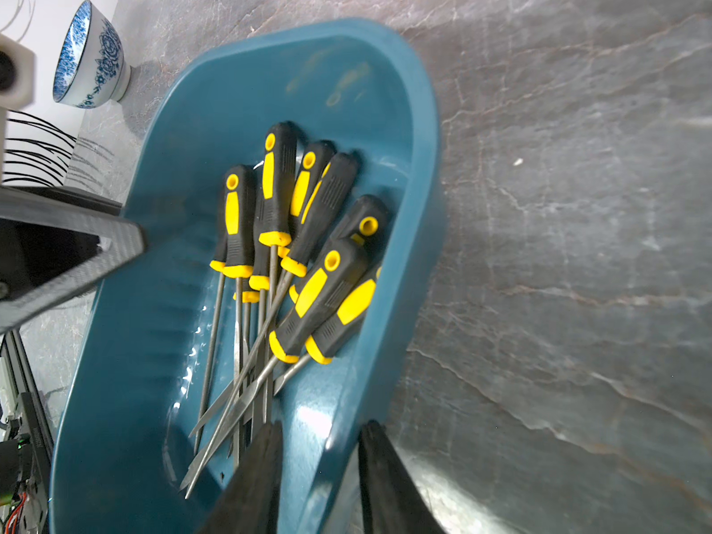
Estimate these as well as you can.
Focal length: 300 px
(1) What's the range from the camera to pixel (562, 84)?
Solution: 12.3 centimeters
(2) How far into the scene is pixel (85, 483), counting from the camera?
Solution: 14.7 centimeters
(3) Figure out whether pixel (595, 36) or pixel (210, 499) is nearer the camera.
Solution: pixel (595, 36)
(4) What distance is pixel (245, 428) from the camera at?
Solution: 15.7 centimeters
